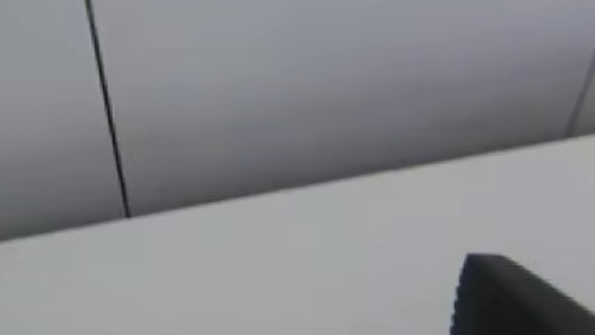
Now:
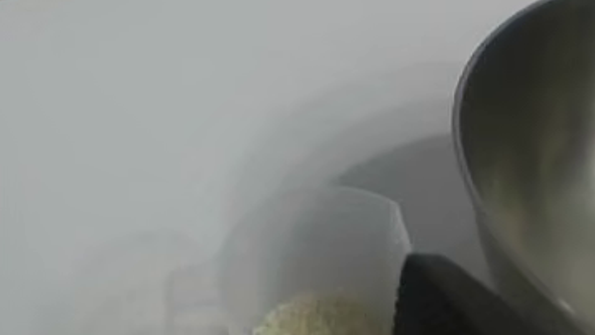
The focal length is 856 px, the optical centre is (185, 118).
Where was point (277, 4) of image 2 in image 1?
[288, 293]
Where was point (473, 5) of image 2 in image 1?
hidden
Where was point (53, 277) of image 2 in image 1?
out of view
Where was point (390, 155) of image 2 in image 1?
out of view
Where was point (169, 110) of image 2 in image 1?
out of view
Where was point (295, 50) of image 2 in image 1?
out of view
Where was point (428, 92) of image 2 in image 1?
out of view
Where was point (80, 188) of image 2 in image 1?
out of view
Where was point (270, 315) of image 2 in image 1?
out of view
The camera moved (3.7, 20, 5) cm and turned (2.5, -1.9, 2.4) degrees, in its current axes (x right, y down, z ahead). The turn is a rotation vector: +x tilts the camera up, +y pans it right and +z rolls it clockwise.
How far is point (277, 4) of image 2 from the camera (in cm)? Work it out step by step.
In image 1: (288, 293)
Lens distortion: small
With the camera's turn undone = (288, 293) rotated by (-2.5, 1.9, -2.4) degrees = (326, 328)
Parallax in y = 328 - 4 = 324 px
Pixels from centre = 328 - 118 = 210 px
Depth = (focal length * move down - pixels from centre * move ahead) / parallax = (856 * 20 - 210 * 5) / 324 = (17120 - 1050) / 324 = 16070 / 324 = 49.6 cm
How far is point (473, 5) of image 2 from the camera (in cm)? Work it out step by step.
In image 1: hidden, so can't triangulate
Estimated depth ~ 47.7 cm
